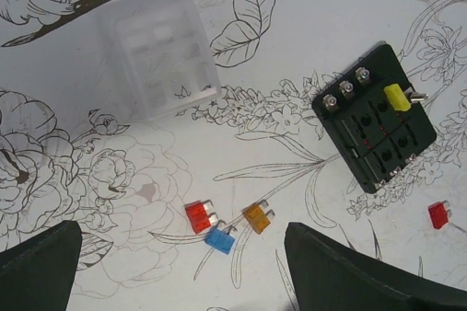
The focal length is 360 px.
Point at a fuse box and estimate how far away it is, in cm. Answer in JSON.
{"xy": [374, 117], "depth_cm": 24.0}
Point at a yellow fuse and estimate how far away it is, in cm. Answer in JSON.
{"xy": [397, 97], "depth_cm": 23.1}
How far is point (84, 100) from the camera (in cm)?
21.9
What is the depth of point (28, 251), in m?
0.107
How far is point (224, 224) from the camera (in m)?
0.252
